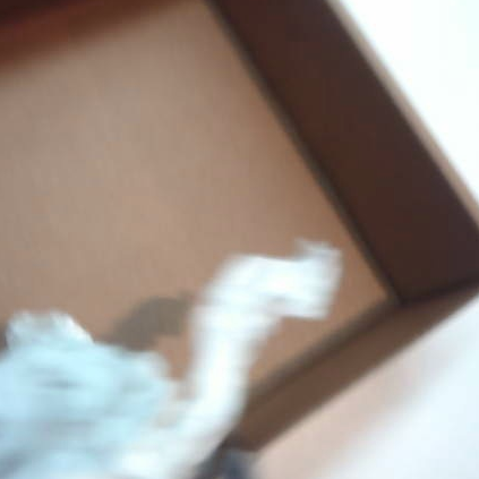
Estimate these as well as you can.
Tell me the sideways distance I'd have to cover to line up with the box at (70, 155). 5.2 centimeters to the left
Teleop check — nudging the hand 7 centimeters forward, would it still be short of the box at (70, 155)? Yes
